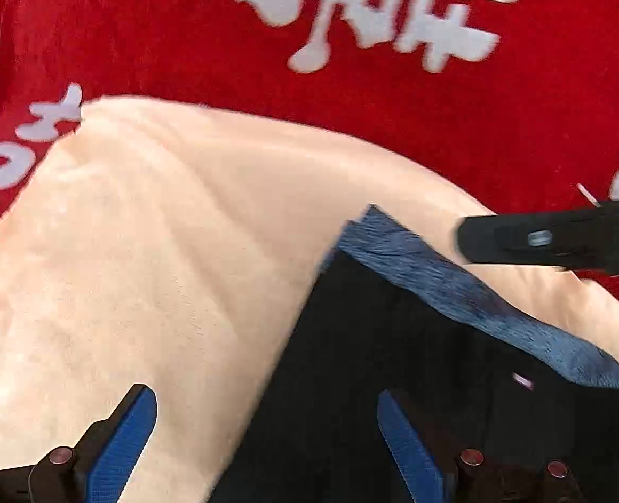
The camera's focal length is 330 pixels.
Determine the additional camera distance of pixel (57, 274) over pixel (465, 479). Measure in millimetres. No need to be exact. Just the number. 113
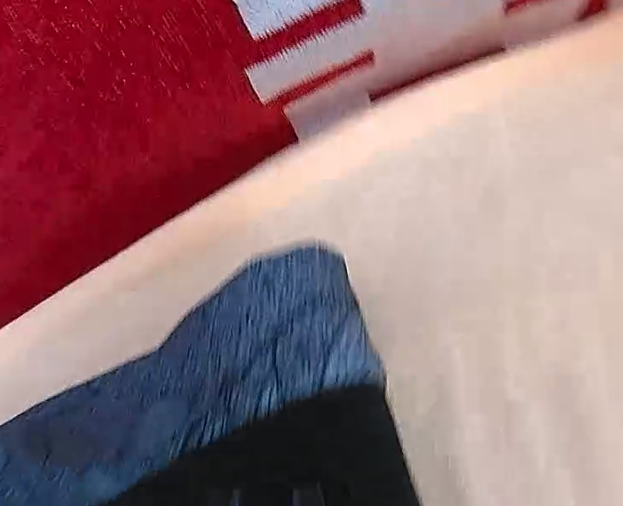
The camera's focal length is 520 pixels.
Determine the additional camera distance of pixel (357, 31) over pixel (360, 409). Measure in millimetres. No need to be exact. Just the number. 44
